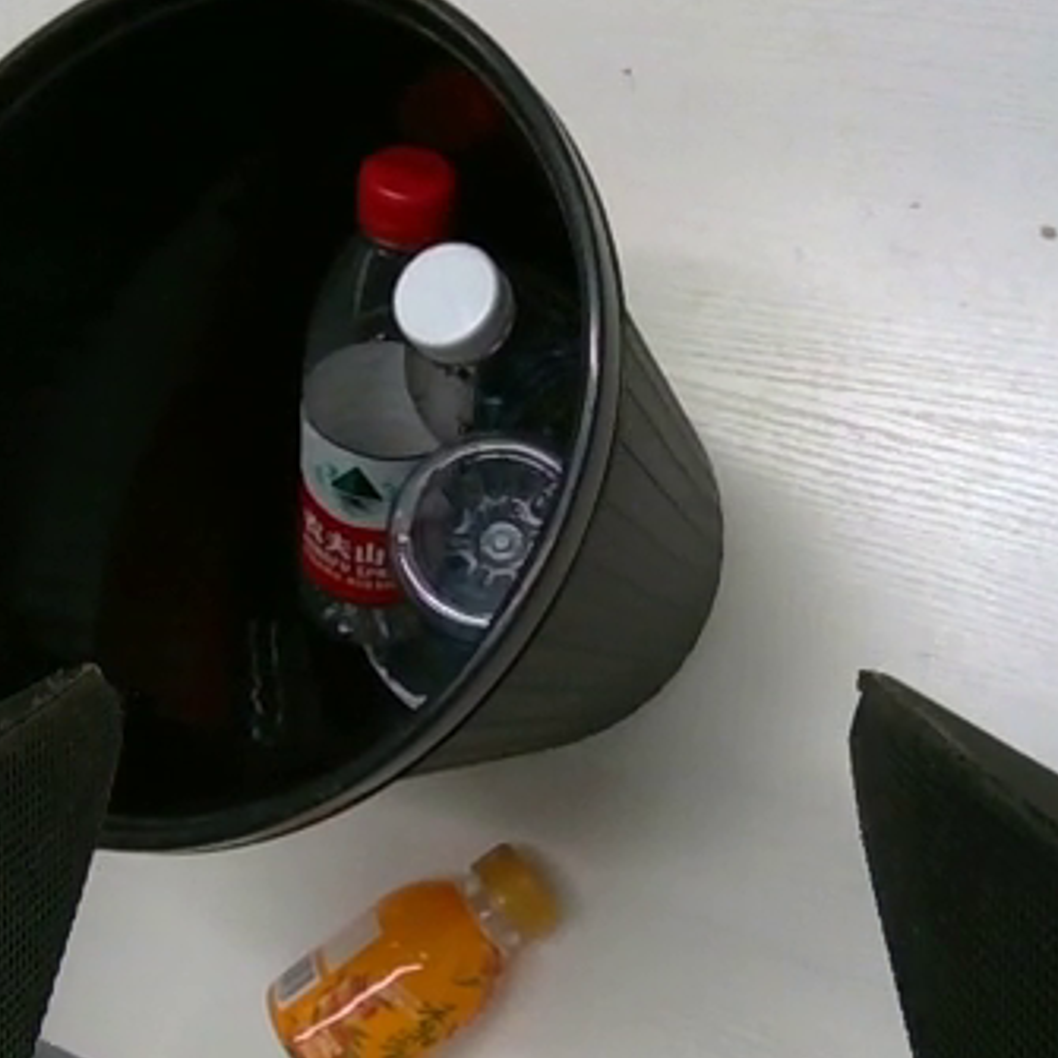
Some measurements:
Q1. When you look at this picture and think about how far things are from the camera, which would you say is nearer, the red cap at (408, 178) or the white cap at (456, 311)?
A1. It's the white cap.

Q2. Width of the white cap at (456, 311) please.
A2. Best guess: 32mm.

